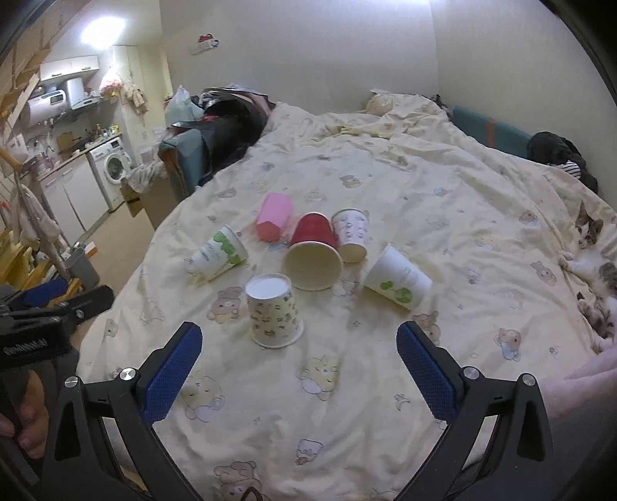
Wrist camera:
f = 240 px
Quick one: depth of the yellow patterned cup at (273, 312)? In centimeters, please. Maybe 25.4 centimeters.
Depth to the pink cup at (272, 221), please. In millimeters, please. Close to 433 millimeters.
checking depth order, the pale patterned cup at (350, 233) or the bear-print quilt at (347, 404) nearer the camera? The bear-print quilt is nearer the lens.
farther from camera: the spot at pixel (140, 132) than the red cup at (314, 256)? yes
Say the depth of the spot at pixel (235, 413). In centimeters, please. Roughly 20.6 centimeters.
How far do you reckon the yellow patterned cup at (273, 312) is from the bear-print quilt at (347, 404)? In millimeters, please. 129 millimeters
